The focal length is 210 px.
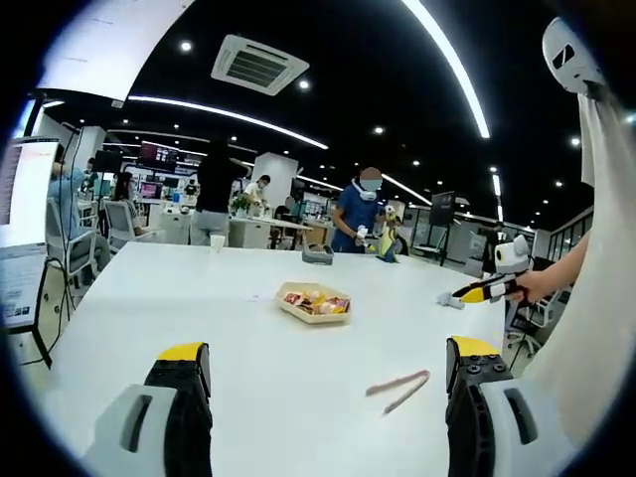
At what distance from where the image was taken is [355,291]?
760 millimetres

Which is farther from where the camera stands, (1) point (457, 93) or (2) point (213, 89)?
(2) point (213, 89)

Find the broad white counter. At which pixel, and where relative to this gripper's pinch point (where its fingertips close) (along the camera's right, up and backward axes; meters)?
[248, 328], offset (-0.153, -0.121, -0.266)

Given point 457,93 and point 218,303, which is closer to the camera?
point 218,303

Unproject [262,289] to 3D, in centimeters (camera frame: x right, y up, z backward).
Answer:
(-18.6, -13.4, -60.8)

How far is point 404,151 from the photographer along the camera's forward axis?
392.5 centimetres

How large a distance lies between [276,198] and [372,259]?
4.435m

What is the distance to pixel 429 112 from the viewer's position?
230.0cm

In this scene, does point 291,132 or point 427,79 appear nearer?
point 427,79

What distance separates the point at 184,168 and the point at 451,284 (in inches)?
268.96

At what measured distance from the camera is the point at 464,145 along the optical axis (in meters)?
2.850

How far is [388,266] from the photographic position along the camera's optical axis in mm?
1370

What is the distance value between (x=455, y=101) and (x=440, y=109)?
0.321 metres

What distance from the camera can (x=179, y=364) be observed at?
69 mm

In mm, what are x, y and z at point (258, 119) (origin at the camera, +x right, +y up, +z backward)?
(-1206, 2311, -3243)

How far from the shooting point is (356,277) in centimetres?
95.6

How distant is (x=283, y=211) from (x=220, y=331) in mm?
4176

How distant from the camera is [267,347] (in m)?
0.344
